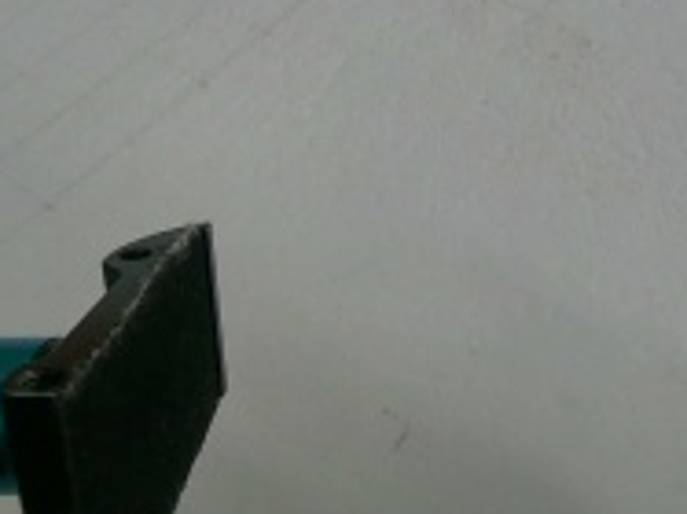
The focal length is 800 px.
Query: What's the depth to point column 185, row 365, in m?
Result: 0.095
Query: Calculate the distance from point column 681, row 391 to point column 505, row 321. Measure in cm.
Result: 3.6
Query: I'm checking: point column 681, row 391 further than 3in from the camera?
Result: Yes.
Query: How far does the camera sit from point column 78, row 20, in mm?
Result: 218
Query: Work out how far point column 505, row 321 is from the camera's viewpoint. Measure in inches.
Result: 6.2
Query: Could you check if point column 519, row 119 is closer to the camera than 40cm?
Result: Yes.
